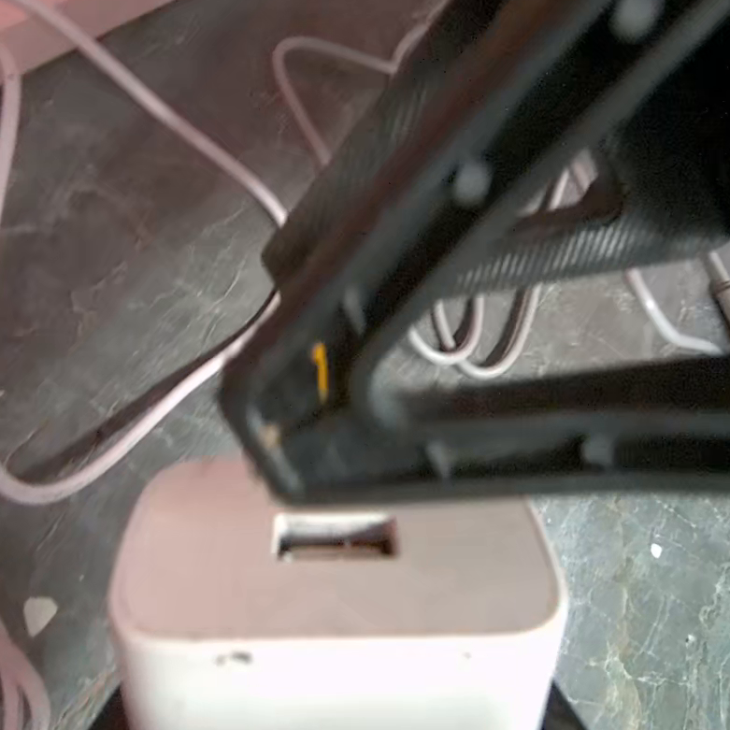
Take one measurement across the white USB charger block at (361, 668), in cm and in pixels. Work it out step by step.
Physical span ≈ 4.2 cm
Endpoints: (119, 668), (555, 668)
Span in the image = 555 - 119 = 436 px
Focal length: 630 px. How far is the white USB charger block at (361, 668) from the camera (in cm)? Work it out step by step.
Distance = focal length · physical span / span in the image = 630 · 4.2 / 436 = 6.1 cm
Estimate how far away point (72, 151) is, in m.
0.21
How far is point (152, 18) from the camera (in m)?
0.23
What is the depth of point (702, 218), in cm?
11.1
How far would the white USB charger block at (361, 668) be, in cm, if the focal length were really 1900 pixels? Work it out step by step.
Distance = focal length · physical span / span in the image = 1900 · 4.2 / 436 = 18.3 cm
